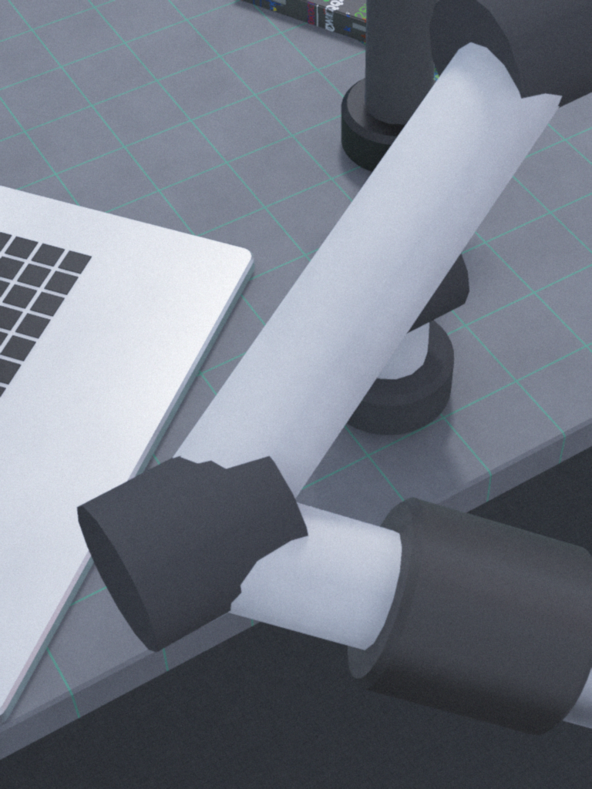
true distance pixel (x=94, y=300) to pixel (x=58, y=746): 90 cm
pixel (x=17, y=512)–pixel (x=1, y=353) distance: 12 cm
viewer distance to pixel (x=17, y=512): 77 cm
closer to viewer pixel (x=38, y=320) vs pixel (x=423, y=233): pixel (x=423, y=233)
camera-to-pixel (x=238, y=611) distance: 49 cm
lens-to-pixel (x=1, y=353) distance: 84 cm
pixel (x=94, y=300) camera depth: 87 cm
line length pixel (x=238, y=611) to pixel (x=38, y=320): 41 cm
